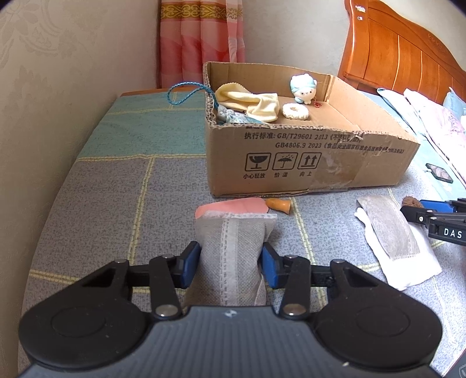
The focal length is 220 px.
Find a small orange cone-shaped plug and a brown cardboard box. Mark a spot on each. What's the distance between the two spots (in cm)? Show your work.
Small orange cone-shaped plug: pixel (282, 205), depth ≈ 19.5 cm
Brown cardboard box: pixel (350, 144), depth ≈ 17.3 cm
Difference across the image ≈ 8.3 cm
Depth difference = 19.5 - 17.3 = 2.2 cm
Total distance = √(difference across the image² + depth difference²) = √(8.3² + 2.2²) = 8.6 cm
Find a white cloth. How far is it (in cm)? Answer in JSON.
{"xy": [407, 272], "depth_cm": 14.0}
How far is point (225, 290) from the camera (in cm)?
12.2
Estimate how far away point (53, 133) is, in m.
0.19
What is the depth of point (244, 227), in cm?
14.5
